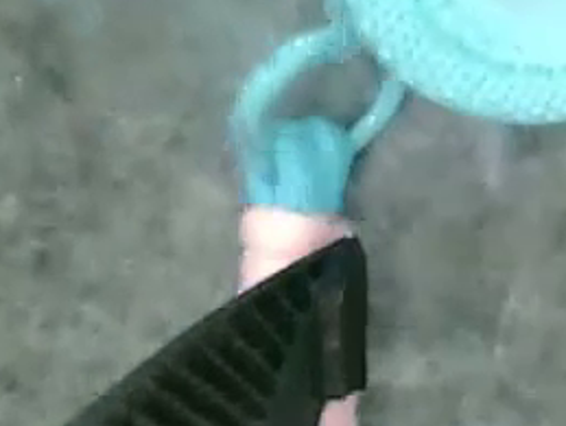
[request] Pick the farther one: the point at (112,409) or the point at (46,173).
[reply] the point at (46,173)
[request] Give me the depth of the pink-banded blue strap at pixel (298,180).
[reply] 4.9 in
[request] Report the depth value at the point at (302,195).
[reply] 4.9 in
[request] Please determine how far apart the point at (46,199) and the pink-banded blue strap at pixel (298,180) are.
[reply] 1.3 in
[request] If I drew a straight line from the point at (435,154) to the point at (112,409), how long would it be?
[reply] 1.9 in
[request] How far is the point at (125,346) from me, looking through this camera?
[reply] 5.5 in
